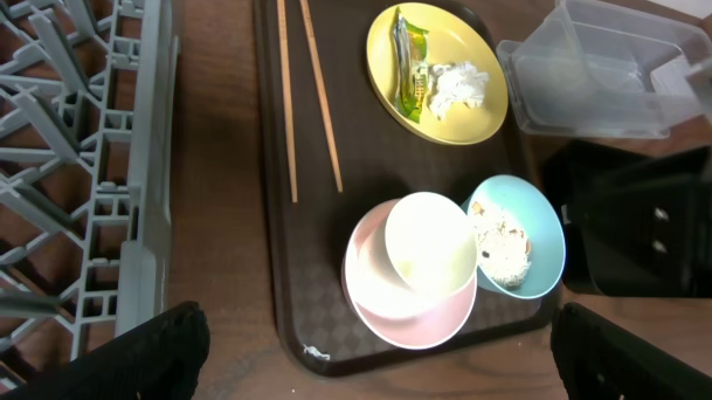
Prompt: For someone facing the lens head-on, which arm, right or left, could reach the light blue bowl at (505, 190) without crossing their body?
Response: left

Prompt: Suppose a robot drags the light blue bowl at (505, 190) a little to the right. Relative to the image, is that toward the centre or away from the centre?
Response: away from the centre

